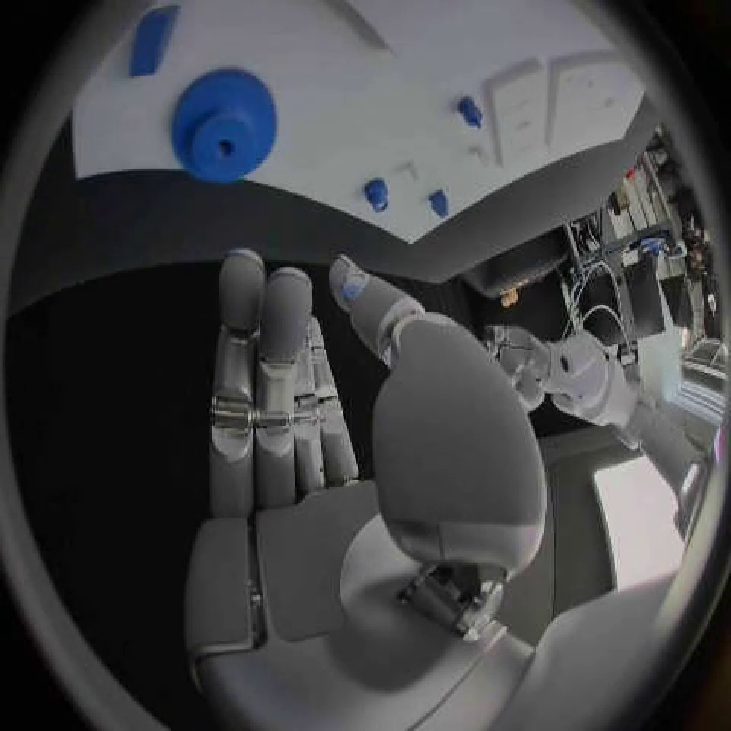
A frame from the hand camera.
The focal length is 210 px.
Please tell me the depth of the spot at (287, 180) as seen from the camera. 0.131 meters
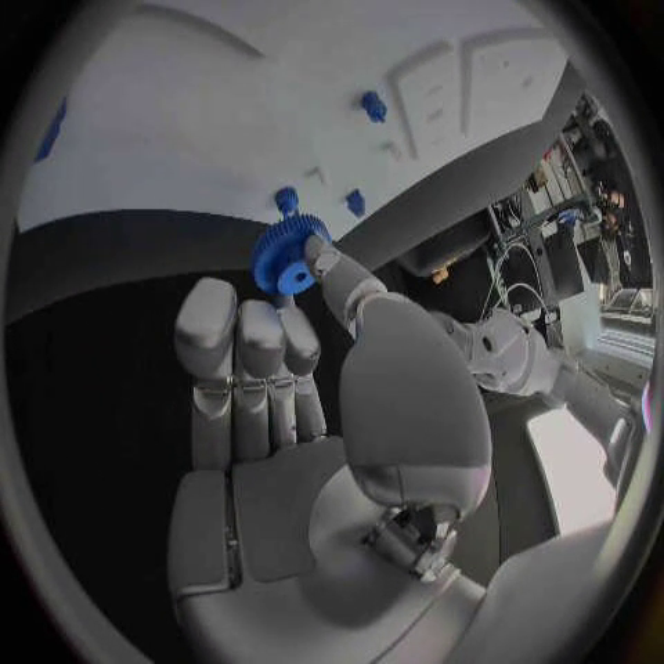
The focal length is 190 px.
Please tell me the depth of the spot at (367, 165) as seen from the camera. 0.161 meters
